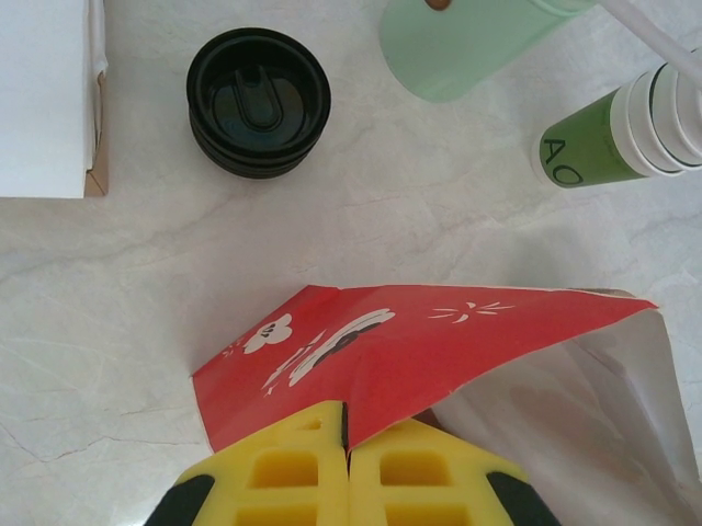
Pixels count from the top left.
Comparing how far the pale green pot seen at (x=472, y=37) and the spot at (x=381, y=426) are from the camera, the farther is the pale green pot seen at (x=472, y=37).
Comparing how far the spot at (x=398, y=16) and the spot at (x=92, y=202) are from the camera, the farther is the spot at (x=398, y=16).
Comparing how far the spot at (x=446, y=102) and the spot at (x=55, y=409) are from the camera, the farther is the spot at (x=446, y=102).
The distance from the camera to the spot at (x=36, y=308) comes out to 26.8 cm.
Looking through the camera, the spot at (x=226, y=266) is about 31.3 cm away.
The actual distance between the pale green pot seen at (x=472, y=37) and the spot at (x=36, y=308) is close to 34.2 cm.
The distance separating the spot at (x=446, y=102) and the spot at (x=92, y=202) is roughly 30.4 cm.
